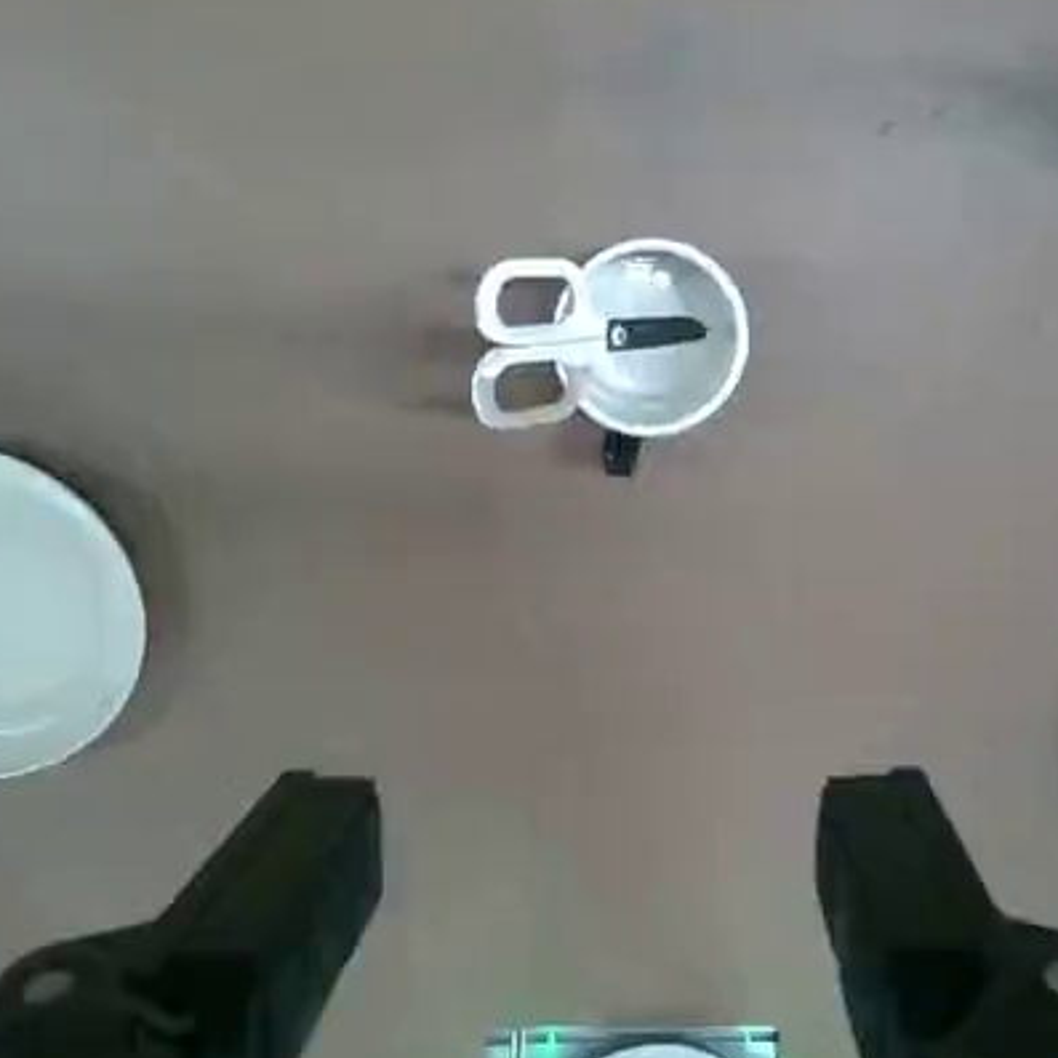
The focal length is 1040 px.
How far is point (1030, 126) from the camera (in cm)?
57.7
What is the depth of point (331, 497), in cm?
59.7
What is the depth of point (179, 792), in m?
0.633
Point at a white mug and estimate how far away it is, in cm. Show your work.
Position in the image: (643, 390)
Edge pixels: (610, 249), (610, 433)
Size in pixels = 433 - 249 = 184 px
True size ≈ 9.2 cm
Depth = focal length × true size / size in pixels = 1040 × 9.2 / 184 = 52.0 cm
